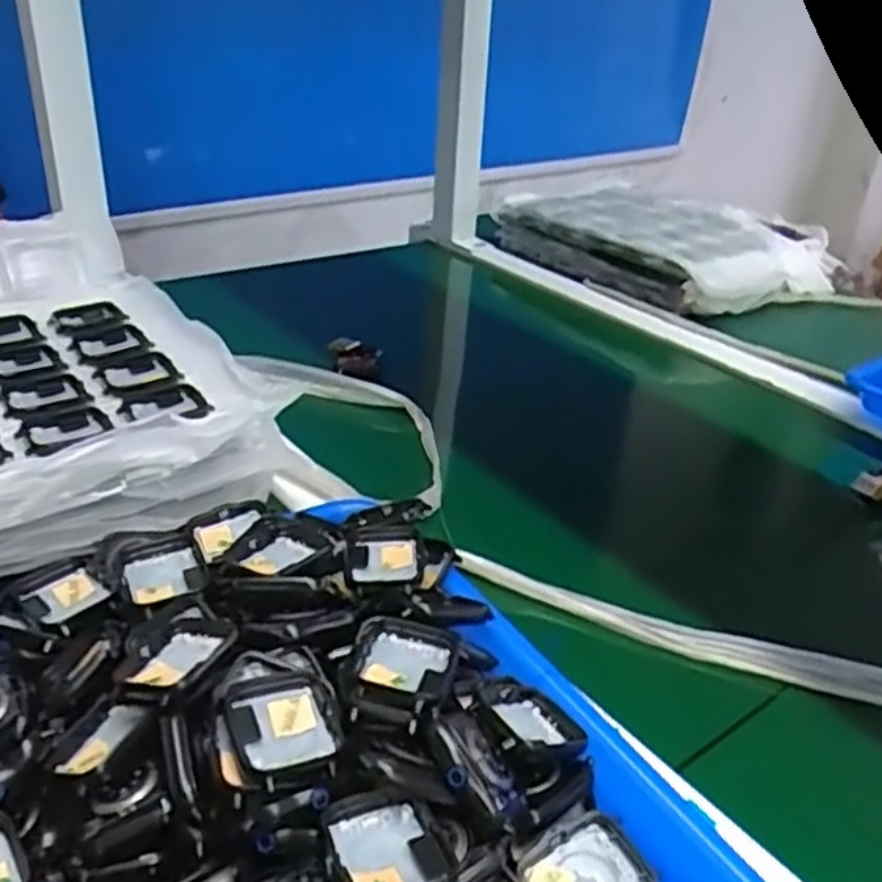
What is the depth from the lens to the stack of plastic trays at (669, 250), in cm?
97.8
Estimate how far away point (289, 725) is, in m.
0.30
